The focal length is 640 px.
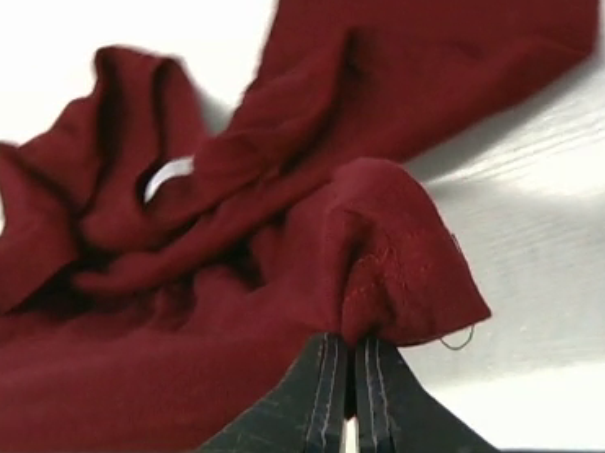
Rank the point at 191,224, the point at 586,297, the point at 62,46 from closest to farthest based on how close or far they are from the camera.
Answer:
the point at 586,297 < the point at 191,224 < the point at 62,46

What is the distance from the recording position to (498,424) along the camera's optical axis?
333 mm

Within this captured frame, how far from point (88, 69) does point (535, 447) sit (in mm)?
403

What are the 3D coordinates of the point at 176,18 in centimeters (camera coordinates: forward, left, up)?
(44.6, 8.4, 14.0)

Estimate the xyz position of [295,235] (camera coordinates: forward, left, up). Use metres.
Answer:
(0.368, 0.003, -0.005)

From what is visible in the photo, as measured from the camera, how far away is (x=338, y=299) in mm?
133

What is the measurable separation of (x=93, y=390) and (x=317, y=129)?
7.88 inches

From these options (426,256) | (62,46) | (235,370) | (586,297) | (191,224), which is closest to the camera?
(426,256)

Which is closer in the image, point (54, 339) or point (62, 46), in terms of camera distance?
point (54, 339)

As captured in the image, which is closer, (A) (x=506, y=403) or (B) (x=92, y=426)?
(A) (x=506, y=403)

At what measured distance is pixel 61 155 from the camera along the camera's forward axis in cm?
47.9

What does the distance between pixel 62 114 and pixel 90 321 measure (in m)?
0.156

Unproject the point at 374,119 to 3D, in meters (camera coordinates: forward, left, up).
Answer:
(0.355, -0.040, 0.058)

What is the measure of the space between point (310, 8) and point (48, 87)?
0.807ft

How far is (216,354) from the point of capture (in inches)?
14.04

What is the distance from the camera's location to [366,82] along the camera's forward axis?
0.360 m

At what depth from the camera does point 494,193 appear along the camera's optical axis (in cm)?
33.2

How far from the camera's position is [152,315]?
420mm

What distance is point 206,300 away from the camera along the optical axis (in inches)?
15.47

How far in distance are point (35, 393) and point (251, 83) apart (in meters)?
0.229

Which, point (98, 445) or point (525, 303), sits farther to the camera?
point (98, 445)

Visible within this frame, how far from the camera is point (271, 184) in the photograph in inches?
15.04

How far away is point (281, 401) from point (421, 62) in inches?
11.01
